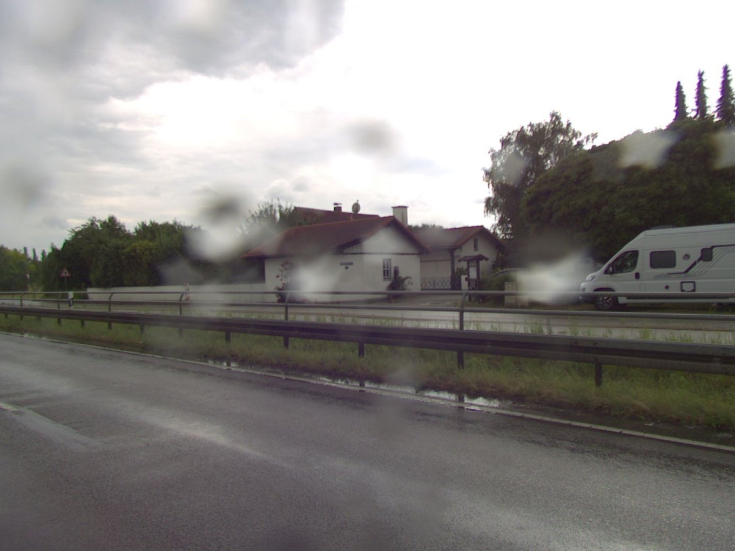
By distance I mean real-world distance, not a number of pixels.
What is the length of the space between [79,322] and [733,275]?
2137 centimetres

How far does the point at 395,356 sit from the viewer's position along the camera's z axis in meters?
9.85

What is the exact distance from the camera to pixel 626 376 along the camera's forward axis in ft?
25.1

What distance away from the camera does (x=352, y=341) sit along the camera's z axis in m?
9.07

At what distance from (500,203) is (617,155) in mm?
39334

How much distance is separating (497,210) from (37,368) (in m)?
55.6

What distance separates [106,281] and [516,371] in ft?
122

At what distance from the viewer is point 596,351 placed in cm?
656

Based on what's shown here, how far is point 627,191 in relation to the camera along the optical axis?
65.6 ft

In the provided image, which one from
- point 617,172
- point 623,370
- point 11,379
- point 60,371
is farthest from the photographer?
point 617,172

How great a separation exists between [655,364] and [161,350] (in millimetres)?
9957

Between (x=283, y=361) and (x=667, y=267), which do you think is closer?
(x=283, y=361)

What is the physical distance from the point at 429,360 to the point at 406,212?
142 ft

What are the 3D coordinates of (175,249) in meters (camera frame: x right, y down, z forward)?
(-12.46, -1.64, 34.53)

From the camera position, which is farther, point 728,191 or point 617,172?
point 617,172

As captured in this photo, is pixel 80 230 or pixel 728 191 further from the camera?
pixel 80 230

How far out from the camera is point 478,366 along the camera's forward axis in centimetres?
860

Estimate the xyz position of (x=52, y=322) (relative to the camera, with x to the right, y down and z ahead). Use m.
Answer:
(-11.87, 1.73, 19.93)

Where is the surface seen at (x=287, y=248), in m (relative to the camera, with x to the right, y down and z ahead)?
(-4.86, -1.59, 32.29)

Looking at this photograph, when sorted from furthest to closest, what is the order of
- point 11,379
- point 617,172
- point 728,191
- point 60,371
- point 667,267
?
point 617,172 > point 728,191 > point 667,267 > point 60,371 > point 11,379

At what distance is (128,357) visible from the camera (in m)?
11.3

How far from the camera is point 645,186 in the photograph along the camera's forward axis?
19.7m

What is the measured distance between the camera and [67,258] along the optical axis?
48199mm
